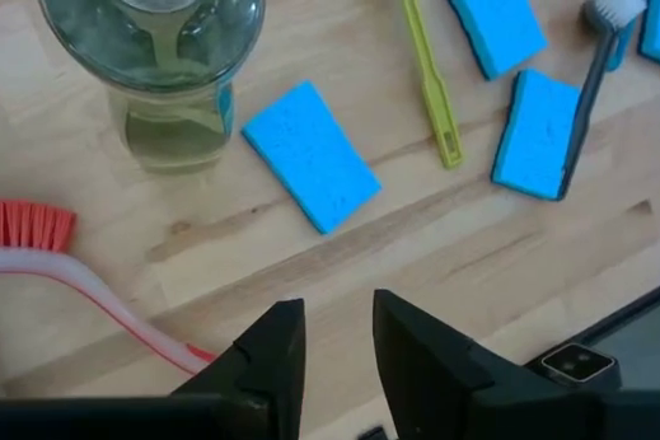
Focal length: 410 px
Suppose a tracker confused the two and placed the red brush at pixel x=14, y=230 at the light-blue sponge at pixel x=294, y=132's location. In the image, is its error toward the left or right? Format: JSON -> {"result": "right"}
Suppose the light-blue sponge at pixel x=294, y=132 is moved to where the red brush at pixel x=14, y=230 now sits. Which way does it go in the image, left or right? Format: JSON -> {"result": "left"}
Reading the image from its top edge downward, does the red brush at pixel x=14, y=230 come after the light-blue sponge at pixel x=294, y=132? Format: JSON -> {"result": "yes"}
